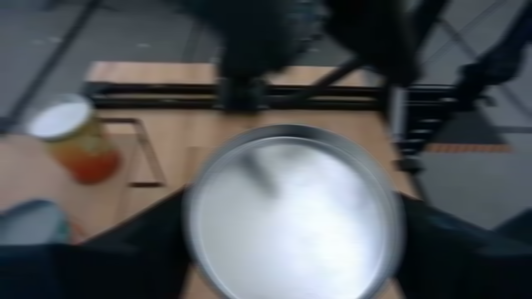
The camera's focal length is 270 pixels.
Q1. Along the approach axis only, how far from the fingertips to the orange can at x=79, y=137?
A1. 18.6 centimeters

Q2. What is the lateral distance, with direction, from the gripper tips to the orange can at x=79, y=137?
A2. left by 22.0 centimeters

